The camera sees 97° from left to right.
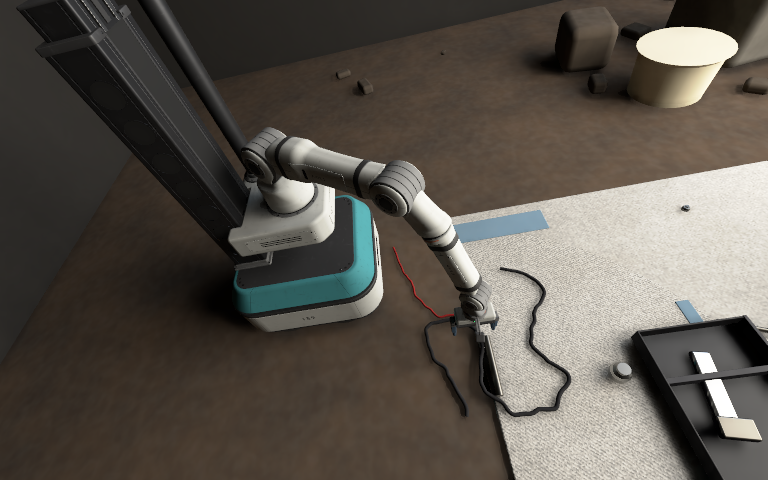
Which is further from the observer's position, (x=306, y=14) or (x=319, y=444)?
(x=306, y=14)

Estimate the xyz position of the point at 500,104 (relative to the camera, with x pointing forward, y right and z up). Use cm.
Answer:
(192.9, 65.6, 76.3)

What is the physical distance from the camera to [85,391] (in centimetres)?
129.2

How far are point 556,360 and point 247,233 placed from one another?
1.000m

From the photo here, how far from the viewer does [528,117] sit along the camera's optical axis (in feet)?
5.951

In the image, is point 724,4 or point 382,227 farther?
point 724,4

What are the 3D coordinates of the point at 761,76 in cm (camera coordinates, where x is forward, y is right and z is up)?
(168.2, 185.2, 80.2)

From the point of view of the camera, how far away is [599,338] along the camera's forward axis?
1065 millimetres

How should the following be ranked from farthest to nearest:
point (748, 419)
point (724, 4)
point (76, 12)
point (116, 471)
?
1. point (724, 4)
2. point (116, 471)
3. point (748, 419)
4. point (76, 12)

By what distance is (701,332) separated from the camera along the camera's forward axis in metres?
1.016

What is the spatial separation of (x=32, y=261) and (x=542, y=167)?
8.007 ft

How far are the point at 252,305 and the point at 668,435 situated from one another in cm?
122.6

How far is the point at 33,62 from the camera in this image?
1.800 metres

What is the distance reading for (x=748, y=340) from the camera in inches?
38.65

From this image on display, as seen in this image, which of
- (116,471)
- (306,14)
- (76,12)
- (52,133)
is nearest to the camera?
(76,12)

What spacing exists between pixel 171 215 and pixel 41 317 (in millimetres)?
701

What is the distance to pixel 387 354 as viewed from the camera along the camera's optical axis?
1169 millimetres

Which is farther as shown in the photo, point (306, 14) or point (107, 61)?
point (306, 14)

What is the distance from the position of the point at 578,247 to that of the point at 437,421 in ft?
2.630

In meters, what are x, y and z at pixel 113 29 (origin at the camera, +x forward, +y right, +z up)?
(0.662, -0.522, 0.406)

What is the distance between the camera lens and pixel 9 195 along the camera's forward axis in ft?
5.201

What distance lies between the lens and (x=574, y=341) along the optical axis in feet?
3.520

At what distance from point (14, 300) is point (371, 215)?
1.659 metres
